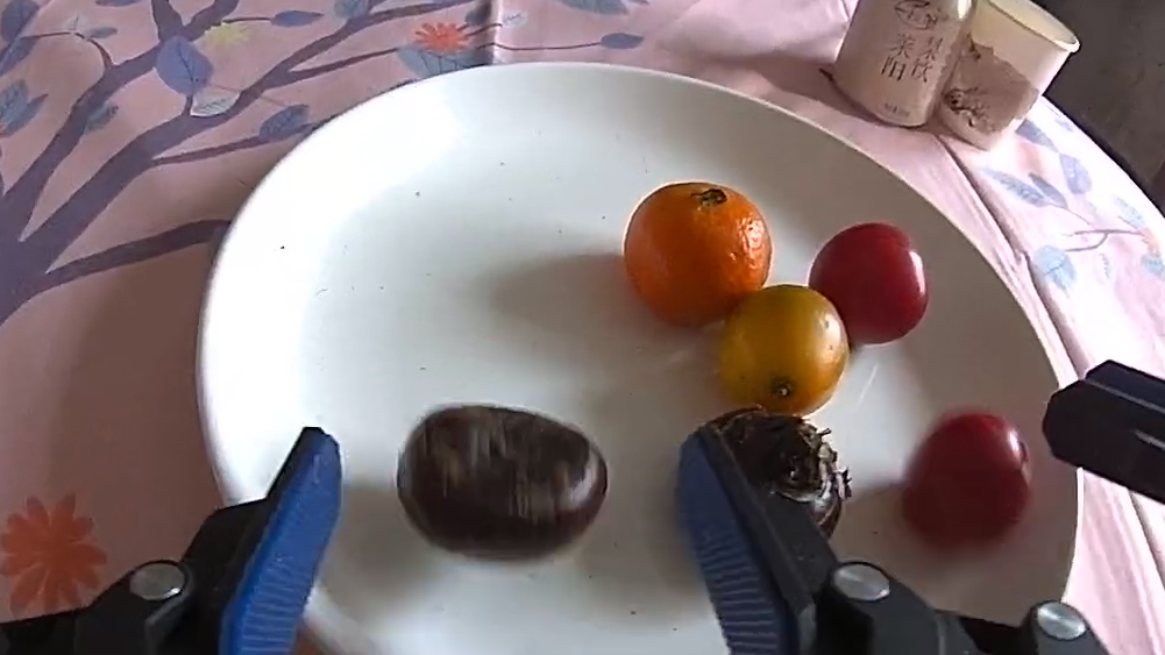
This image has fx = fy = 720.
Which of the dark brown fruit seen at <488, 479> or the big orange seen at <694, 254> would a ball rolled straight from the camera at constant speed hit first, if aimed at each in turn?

the dark brown fruit

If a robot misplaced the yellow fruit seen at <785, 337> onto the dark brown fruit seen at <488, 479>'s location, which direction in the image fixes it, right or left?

right

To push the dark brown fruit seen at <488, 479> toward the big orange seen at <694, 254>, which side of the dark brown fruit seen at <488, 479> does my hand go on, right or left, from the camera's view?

left

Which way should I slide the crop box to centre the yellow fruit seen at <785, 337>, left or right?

right

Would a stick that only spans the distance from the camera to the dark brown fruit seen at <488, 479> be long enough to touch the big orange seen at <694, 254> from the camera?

no

